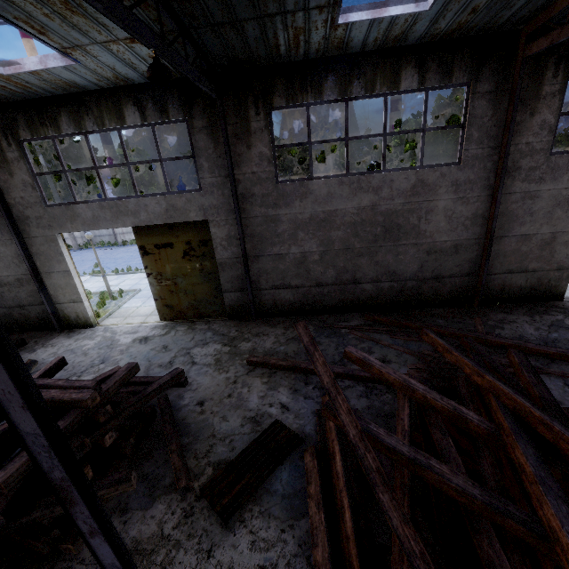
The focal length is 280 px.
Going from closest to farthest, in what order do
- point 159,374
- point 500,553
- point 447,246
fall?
point 500,553
point 159,374
point 447,246

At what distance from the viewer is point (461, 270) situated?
9742 mm

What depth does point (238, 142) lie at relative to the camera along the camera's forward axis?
8617mm

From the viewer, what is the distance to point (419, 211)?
9.07 m

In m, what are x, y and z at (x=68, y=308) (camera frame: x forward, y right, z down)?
(11.31, -8.61, 0.97)

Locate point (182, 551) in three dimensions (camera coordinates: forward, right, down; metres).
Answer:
(4.39, -1.57, 4.12)

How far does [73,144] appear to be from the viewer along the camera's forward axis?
92.3 feet

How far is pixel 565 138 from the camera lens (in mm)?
32562

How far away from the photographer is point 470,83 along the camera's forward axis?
7.75m

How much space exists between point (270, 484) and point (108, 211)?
9520mm

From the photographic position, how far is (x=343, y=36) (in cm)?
680

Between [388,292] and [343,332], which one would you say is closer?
[343,332]

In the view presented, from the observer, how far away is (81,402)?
16.4ft

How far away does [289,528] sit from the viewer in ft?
14.9

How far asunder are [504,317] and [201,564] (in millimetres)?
10363

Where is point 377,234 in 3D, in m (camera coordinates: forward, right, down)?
(9.43, 3.08, -1.66)

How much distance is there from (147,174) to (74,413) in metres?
27.1

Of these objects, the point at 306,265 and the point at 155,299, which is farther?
the point at 155,299

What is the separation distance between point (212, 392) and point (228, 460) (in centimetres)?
210

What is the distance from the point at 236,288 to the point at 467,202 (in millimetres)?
8107

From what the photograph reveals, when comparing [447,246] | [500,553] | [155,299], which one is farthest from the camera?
[155,299]

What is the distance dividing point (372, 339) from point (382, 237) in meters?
3.36
